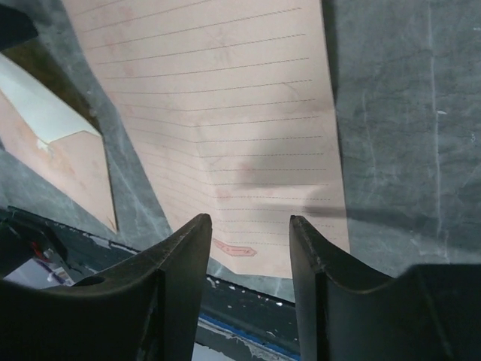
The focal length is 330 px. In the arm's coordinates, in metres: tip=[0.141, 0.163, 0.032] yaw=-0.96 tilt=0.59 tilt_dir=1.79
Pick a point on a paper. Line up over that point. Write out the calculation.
Paper: pixel (209, 67)
Going straight down, the gripper lands at: (273, 194)
Offset right in the picture ≈ -0.032 m
Offset up in the picture ≈ 0.059 m
Picture right, in the arm's axes = (cos(yaw), sin(yaw)) = (cos(-0.96), sin(-0.96)) = (0.574, -0.819)
Picture up, in the arm's axes = (-sin(yaw), cos(yaw)) = (0.819, 0.574)
Move = offset right × picture right + offset up × picture up = -0.032 × (0.574, -0.819) + 0.059 × (0.819, 0.574) = (0.030, 0.060) m
Goal = tip + move = (0.141, 0.163) + (0.030, 0.060) = (0.171, 0.223) m
Distance to move = √(0.030² + 0.060²) = 0.067 m
Lined up already (within 0.02 m)? 0.067 ≥ 0.02, so no
